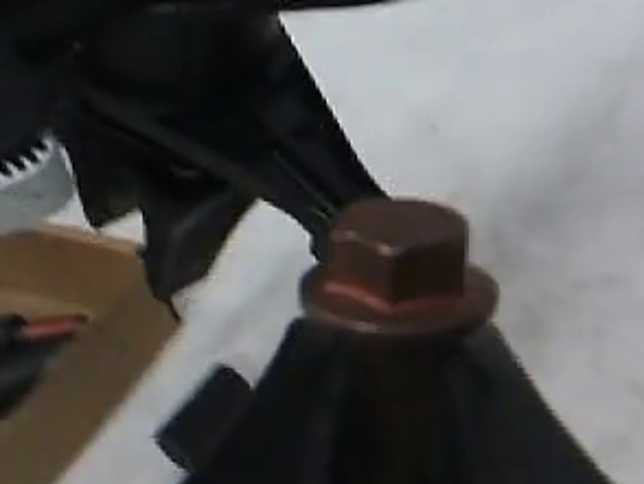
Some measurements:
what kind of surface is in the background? plain whitish surface
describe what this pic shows A blurry close-up of a copper-colored hex flange bolt on a black tapered part, with more black parts and an open brown box over a whitish surface.
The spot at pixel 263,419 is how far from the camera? around 0.09 metres
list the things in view copper-colored bolt, black parts, brown box with red and black items, grey toothed part
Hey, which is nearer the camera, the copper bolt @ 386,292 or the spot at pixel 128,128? the copper bolt @ 386,292
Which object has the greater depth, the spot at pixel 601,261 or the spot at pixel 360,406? the spot at pixel 601,261
